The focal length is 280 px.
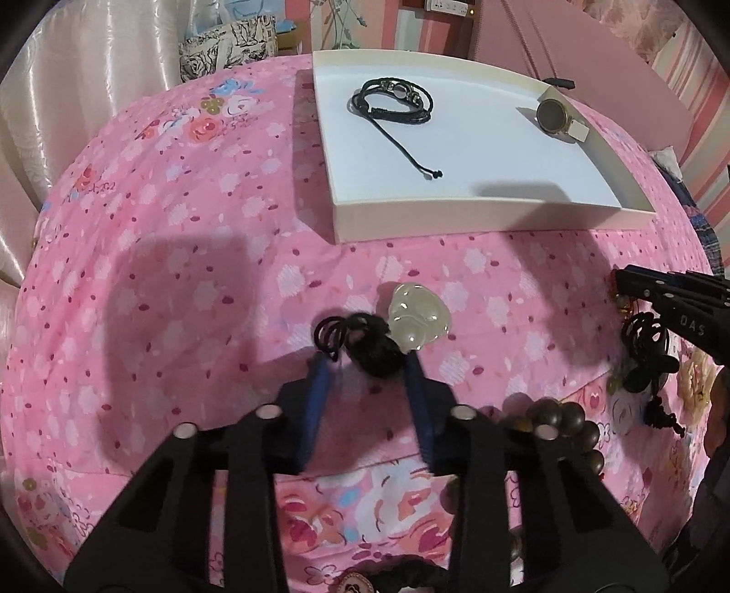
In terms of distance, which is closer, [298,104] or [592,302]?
[592,302]

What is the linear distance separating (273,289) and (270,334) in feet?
0.08

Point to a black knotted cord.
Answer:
(374,351)

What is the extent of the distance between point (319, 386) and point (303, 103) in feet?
0.79

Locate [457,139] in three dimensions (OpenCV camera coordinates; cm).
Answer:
(7.9, -12.8, 20.5)

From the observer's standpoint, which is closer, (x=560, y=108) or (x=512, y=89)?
(x=560, y=108)

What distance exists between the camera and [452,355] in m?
0.13

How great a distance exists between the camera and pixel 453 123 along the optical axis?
0.22 metres

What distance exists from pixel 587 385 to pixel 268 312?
0.629ft

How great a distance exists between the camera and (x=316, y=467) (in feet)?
0.35

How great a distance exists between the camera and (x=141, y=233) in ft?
0.48

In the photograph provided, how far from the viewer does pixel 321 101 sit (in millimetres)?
217

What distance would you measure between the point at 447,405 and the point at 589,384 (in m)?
0.12

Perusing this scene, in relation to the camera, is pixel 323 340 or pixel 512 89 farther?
pixel 512 89

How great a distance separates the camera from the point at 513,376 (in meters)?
0.13

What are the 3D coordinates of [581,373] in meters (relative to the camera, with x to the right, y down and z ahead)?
(0.133, 0.051, 0.129)

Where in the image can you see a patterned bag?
(228, 46)

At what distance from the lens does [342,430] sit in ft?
0.38

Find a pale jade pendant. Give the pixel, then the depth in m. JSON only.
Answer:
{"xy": [418, 315], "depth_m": 0.135}

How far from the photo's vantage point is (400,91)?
22.2 centimetres
